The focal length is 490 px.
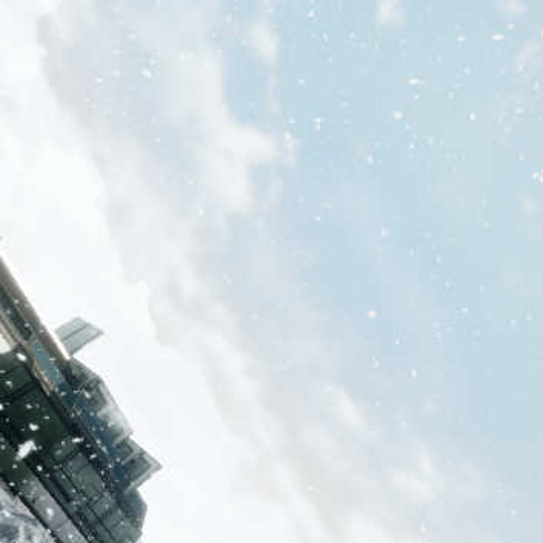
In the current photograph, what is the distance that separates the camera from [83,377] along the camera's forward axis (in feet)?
77.8

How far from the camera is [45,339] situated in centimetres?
2207

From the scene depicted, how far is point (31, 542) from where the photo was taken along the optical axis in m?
16.5

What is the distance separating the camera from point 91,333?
2743 centimetres

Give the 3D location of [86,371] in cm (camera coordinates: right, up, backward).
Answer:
(-836, -473, -2408)

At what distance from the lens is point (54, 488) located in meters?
20.7

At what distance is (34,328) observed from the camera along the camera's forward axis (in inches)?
848

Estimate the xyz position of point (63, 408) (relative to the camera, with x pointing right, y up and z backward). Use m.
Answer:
(-8.17, -5.59, -20.96)

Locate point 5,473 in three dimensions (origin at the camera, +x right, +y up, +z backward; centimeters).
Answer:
(-965, -753, -1946)

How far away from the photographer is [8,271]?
2109 cm

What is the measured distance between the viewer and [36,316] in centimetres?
2208

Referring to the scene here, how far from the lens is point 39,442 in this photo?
2006 centimetres

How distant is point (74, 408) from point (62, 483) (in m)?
3.27
